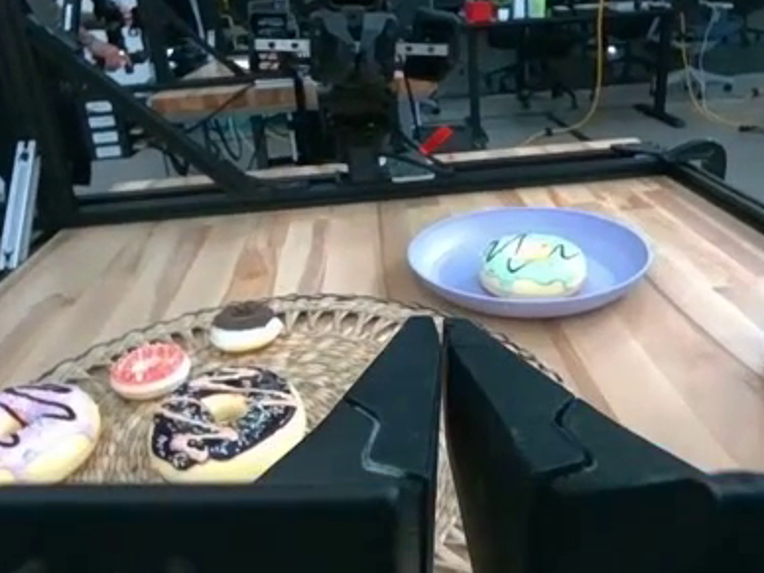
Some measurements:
1. What move in the plane at right angles to the fingers makes the tool tip face the red donut located at 148,373 head-on? (in cm) Round it.
16 centimetres left, 16 centimetres down.
2. I'm the arm. In my wrist camera, how far is the brown-iced sprinkled donut located at 227,424 above or below where I'm pointing? (in cm) Round it.
15 centimetres down.
3. Would the gripper still be short of the green-iced donut located at 534,262 after advancing 86 centimetres in the direction it points? Write 1 for yes and 0 for no.
0
4. What's the horizontal offset of the green-iced donut located at 534,262 from the tool tip in this view? (in cm) Round it.
10 centimetres right.
